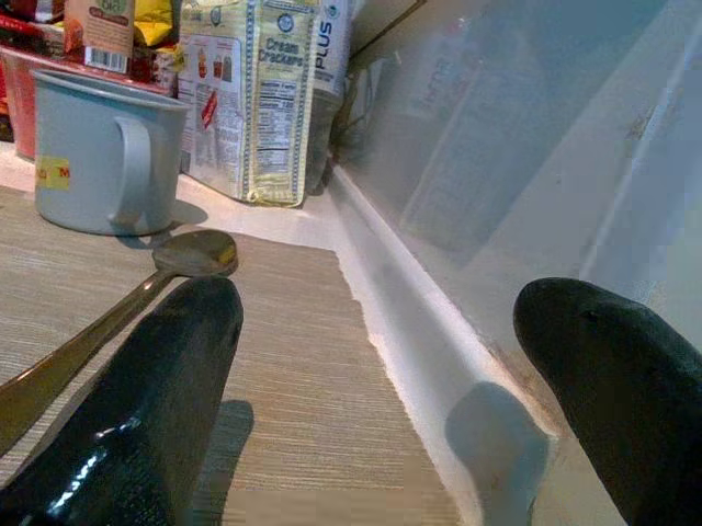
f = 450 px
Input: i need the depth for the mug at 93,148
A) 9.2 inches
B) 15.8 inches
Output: A
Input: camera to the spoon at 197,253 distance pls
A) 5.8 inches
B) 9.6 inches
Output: B
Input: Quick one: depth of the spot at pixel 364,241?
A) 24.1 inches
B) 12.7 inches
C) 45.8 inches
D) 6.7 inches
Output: B
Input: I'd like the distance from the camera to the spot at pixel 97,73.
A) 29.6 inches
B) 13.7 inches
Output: B
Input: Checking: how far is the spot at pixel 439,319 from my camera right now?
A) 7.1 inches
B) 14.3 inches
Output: A
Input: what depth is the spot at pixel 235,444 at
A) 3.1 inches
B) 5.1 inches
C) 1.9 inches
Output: B
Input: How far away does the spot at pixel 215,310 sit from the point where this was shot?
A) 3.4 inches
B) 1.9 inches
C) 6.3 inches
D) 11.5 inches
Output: A
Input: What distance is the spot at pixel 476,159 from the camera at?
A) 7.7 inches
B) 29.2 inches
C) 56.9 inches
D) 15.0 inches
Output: A
